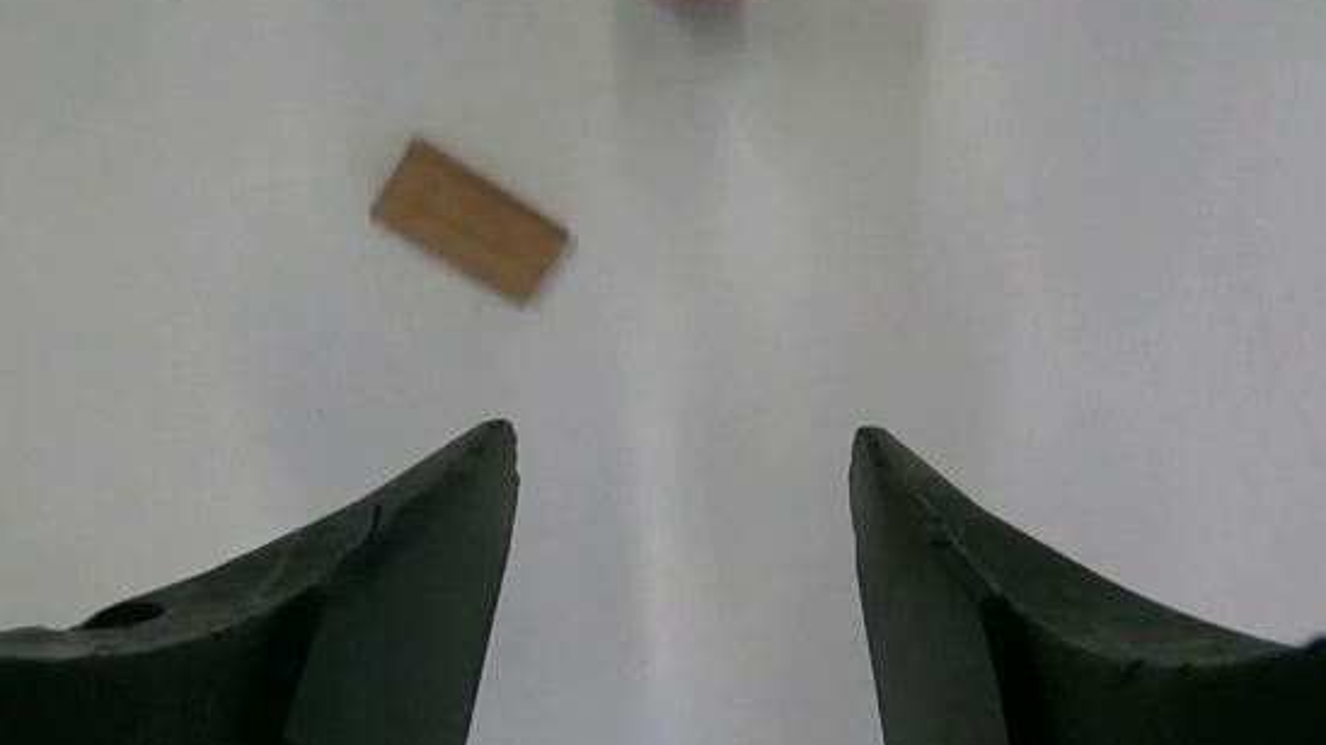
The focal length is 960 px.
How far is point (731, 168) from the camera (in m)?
0.335
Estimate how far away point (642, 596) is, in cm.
38.2
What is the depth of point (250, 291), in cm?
32.3
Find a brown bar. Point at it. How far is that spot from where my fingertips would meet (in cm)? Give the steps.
Where the fingertips would meet: at (680, 444), depth ≈ 14.9 cm
Brown bar: at (439, 204), depth ≈ 31.0 cm
Ahead = object depth − fingertip depth = 31.0 − 14.9 = 16.1 cm
Right of the fingertips ≈ -8.4 cm
Down from the fingertips ≈ -5.8 cm
Straight-line distance = √(ahead² + right² + down²) = √(16.1² + (-8.4)² + (-5.8)²) = 19.1 cm
